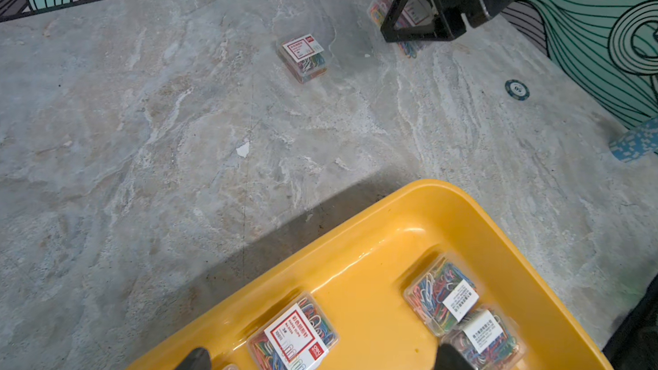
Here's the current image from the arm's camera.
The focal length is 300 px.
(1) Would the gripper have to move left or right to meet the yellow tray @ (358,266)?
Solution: Right.
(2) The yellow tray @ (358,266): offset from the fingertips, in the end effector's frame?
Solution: 38 millimetres to the right, 118 millimetres down and 175 millimetres forward.
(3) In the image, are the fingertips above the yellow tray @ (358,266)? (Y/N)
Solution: N.
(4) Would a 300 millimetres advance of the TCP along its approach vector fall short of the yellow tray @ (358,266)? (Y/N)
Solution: N.
